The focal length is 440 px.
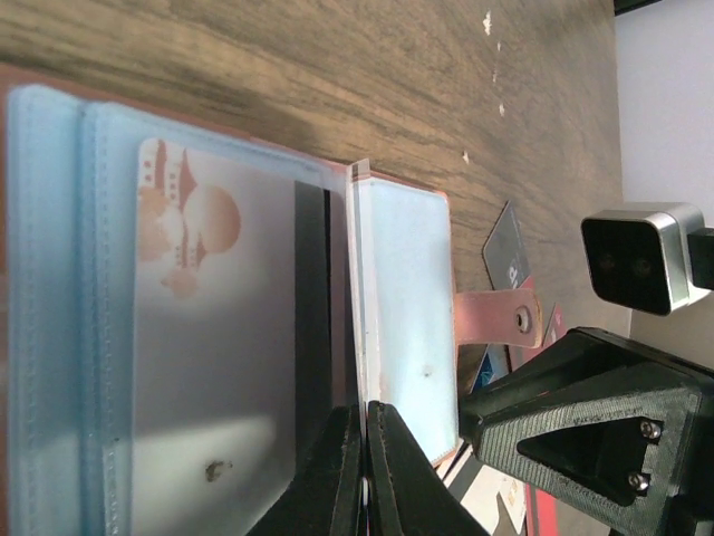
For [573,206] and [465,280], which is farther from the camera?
[573,206]

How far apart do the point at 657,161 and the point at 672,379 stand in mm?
618

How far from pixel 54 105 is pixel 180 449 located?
6.1 centimetres

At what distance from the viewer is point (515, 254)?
0.252 m

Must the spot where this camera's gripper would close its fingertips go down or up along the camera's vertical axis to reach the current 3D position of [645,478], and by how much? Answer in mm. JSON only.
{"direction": "down", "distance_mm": 43}

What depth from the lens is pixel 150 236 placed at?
74mm

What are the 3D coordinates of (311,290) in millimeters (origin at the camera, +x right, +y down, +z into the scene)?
(-12, 5, 105)

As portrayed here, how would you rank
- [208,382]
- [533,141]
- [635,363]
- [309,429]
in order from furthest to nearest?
[533,141] > [635,363] > [309,429] > [208,382]

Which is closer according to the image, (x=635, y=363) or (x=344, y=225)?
(x=344, y=225)

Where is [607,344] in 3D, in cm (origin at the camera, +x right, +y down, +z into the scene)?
(11.1, 3.3, 19.6)

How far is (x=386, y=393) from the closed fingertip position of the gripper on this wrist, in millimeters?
30

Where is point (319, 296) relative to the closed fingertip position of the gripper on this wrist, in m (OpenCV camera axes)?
(-0.011, -0.029, 0.012)

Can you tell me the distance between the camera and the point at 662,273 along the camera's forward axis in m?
0.171

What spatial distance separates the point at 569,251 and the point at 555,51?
16.1 cm

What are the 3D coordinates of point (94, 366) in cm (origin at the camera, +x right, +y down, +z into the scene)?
(-4.3, 1.5, 6.9)

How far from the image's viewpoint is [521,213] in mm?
263

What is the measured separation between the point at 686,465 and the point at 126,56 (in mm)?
215

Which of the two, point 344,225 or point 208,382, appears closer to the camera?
point 208,382

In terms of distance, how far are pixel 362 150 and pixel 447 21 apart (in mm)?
99

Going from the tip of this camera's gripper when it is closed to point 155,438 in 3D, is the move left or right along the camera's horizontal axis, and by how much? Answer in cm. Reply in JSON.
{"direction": "left", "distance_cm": 3.6}

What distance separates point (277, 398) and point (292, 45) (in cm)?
9.2

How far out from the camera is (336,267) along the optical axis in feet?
0.369

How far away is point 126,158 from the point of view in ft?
0.236

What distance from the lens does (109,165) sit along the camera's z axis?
0.230 ft

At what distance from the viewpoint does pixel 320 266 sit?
108 mm

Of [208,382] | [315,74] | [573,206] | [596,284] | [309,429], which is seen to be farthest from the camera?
[573,206]

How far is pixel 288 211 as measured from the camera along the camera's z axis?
0.099m
